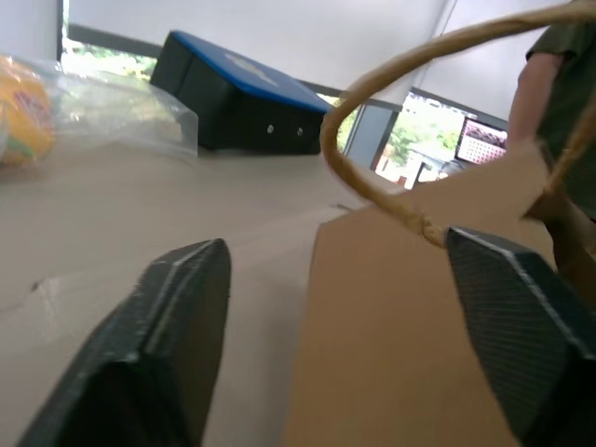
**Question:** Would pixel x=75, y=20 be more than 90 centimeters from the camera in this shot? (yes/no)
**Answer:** No.

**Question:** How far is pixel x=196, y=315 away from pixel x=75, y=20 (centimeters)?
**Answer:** Approx. 80.2 centimeters.

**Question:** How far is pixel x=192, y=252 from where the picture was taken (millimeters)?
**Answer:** Approx. 83 millimeters.

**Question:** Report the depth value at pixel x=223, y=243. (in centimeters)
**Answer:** Approx. 9.4 centimeters.

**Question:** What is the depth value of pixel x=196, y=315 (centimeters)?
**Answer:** Approx. 6.7 centimeters.

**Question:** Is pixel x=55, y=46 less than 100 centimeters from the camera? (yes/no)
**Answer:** Yes.

